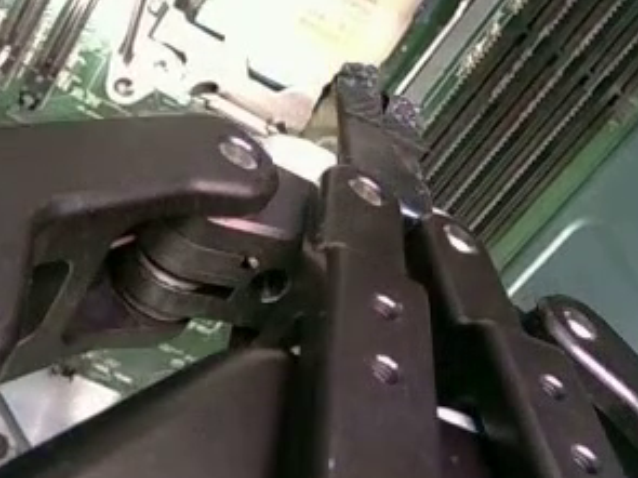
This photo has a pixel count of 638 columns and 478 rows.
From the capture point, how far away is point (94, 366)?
0.265 meters

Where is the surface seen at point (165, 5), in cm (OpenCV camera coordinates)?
(-3.6, -5.5, 19.9)

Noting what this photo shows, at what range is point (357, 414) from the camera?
0.249 feet

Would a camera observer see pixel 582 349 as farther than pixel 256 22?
No

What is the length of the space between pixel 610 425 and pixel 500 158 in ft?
0.415

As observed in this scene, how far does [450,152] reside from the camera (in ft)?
0.748

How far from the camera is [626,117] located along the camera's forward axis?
0.737 ft

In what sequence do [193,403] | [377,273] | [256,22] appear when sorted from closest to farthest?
[193,403]
[377,273]
[256,22]

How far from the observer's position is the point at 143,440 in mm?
72

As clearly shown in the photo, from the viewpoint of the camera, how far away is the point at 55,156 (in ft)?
0.304

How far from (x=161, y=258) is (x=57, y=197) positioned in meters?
0.022

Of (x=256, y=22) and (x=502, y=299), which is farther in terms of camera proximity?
(x=256, y=22)

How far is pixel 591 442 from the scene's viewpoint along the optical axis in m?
0.089

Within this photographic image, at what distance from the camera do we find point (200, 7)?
198 millimetres

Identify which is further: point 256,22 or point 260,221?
point 256,22

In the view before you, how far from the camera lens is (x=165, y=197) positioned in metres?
0.098

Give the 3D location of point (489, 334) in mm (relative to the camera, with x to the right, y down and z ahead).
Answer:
(20, 11, 101)

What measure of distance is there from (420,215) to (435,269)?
14 millimetres

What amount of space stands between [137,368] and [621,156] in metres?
0.155

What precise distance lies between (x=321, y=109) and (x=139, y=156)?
6.2 centimetres

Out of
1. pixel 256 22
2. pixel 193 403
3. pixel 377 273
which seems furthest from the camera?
pixel 256 22

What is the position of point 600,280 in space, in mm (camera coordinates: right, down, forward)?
(70, 10, 216)
